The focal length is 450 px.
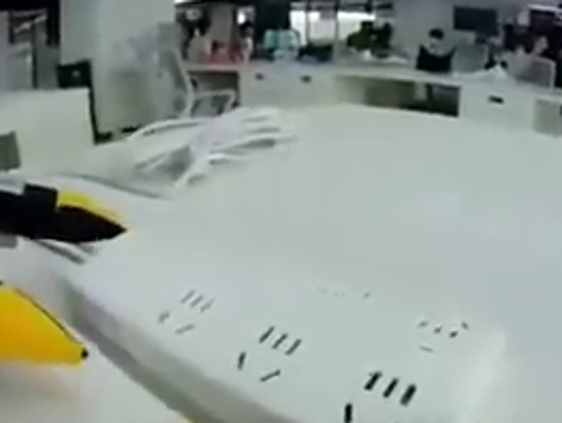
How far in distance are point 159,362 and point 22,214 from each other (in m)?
0.138

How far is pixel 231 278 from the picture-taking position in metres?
0.199

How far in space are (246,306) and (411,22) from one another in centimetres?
507.6

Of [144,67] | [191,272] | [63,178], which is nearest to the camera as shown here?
[191,272]

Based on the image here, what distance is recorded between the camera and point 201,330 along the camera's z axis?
17.1cm

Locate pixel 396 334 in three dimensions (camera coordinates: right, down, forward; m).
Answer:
(0.041, 0.044, 0.154)

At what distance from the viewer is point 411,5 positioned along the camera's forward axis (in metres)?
4.493

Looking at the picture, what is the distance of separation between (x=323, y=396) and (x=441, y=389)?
0.038 meters

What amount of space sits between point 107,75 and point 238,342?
4595mm

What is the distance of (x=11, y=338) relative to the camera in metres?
0.140

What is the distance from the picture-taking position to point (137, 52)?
4265 millimetres

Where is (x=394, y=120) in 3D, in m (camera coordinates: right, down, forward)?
(0.215, -0.178, 0.843)

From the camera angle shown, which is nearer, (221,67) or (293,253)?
(293,253)

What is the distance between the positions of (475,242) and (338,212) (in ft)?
0.372

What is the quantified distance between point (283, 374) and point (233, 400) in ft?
0.066

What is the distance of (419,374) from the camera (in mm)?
135

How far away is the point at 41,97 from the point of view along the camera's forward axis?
1853 mm

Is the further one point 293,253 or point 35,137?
point 35,137

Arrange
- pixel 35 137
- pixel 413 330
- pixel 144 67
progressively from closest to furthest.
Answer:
pixel 413 330 → pixel 35 137 → pixel 144 67

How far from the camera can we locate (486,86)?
6.739 ft

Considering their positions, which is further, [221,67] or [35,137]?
[221,67]

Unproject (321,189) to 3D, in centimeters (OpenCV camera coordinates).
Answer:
(3.8, -2.1, 42.4)

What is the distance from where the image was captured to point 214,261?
21.6 cm
